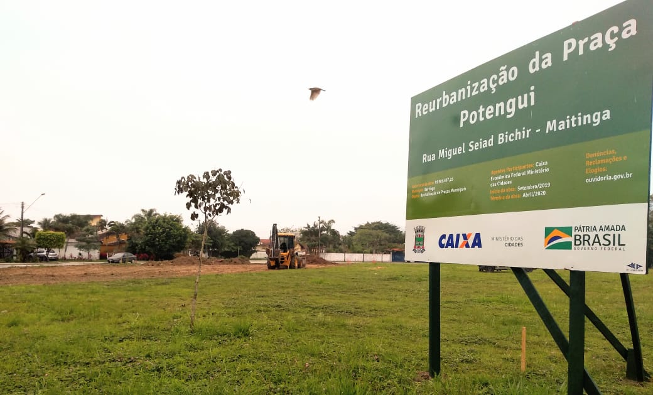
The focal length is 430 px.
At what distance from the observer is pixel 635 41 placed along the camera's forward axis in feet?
10.1

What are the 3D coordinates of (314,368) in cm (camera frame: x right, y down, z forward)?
(-16, 219, 555)

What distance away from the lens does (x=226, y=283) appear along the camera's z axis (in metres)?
19.3

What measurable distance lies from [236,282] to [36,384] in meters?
14.7

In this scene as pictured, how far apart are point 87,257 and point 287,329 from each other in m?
61.2

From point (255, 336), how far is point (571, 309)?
5.38 metres

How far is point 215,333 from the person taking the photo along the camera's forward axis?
7625mm

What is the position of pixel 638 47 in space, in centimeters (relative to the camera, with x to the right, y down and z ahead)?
(221, -106, 306)

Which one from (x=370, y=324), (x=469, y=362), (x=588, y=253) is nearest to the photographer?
(x=588, y=253)

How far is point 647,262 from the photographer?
2834mm

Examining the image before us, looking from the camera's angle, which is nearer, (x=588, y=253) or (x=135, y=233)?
(x=588, y=253)

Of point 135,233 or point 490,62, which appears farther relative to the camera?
point 135,233

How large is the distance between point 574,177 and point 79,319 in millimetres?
9626

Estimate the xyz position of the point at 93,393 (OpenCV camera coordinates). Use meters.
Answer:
(-2.49, 2.09, 4.62)

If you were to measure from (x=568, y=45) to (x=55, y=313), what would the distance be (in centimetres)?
1110

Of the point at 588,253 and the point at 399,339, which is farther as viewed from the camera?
the point at 399,339

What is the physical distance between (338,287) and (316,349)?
1092cm

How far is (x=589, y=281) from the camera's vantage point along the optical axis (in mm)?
19938

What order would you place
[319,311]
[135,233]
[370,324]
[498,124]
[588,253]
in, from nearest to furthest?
[588,253]
[498,124]
[370,324]
[319,311]
[135,233]

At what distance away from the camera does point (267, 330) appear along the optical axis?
8.02 meters

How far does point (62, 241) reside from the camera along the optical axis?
53969 millimetres

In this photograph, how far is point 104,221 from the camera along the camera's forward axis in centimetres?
7619

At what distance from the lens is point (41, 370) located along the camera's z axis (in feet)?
18.1
